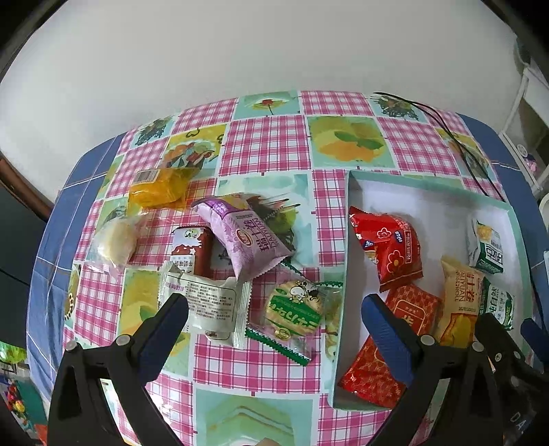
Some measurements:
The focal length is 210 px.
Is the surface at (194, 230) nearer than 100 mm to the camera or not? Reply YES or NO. NO
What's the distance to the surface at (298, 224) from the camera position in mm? around 225 mm
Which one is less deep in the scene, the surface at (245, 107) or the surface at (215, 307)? the surface at (215, 307)
